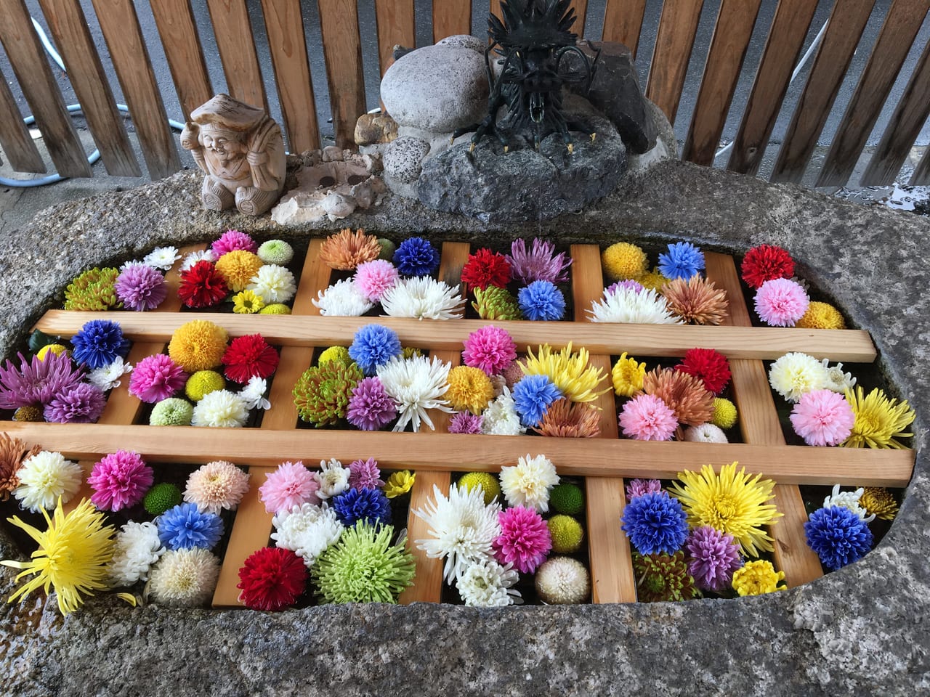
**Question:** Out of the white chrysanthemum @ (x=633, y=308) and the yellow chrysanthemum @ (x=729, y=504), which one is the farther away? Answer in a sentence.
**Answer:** Of the white chrysanthemum @ (x=633, y=308) and the yellow chrysanthemum @ (x=729, y=504), the one farther from the camera is the white chrysanthemum.

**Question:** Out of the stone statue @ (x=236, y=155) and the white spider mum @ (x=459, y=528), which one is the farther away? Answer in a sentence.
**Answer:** Of the stone statue @ (x=236, y=155) and the white spider mum @ (x=459, y=528), the one farther from the camera is the stone statue.

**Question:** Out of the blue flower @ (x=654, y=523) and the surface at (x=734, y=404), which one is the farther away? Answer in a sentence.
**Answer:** Of the blue flower @ (x=654, y=523) and the surface at (x=734, y=404), the one farther from the camera is the surface at (x=734, y=404).

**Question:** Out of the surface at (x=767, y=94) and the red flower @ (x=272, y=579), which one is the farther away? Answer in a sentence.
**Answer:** Of the surface at (x=767, y=94) and the red flower @ (x=272, y=579), the one farther from the camera is the surface at (x=767, y=94).

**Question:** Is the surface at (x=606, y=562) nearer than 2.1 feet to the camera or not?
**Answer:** Nope.

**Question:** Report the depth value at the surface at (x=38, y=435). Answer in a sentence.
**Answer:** In this image, the depth of the surface at (x=38, y=435) is roughly 4.1 feet.

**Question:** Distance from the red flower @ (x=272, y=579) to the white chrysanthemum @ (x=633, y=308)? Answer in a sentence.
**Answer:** The white chrysanthemum @ (x=633, y=308) and the red flower @ (x=272, y=579) sit about 2.0 feet from each other.

